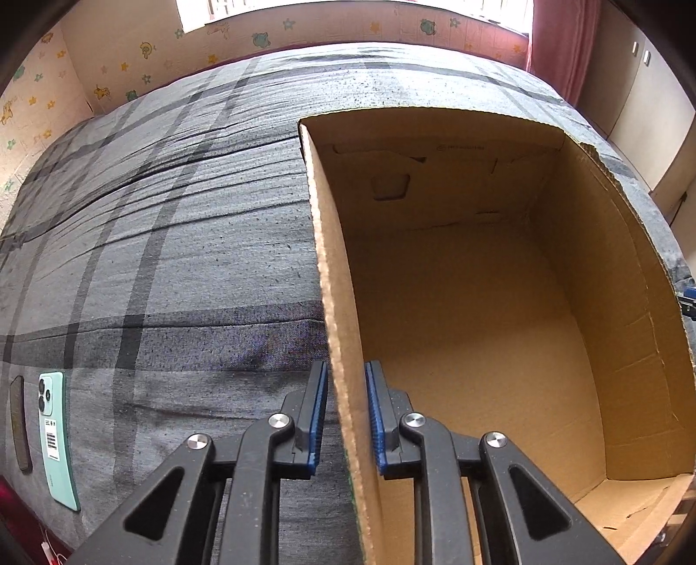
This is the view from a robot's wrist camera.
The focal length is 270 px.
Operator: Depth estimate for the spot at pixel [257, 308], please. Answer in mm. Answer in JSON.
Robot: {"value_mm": 198}
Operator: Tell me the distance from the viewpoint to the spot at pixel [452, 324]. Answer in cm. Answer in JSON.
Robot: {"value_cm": 18.4}
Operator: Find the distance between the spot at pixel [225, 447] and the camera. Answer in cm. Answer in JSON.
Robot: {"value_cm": 6.9}
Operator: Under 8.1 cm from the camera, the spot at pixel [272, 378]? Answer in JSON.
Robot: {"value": false}
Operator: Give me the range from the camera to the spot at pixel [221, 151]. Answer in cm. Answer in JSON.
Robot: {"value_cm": 30.7}
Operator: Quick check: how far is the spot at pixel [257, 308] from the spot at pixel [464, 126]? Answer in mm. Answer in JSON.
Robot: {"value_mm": 202}
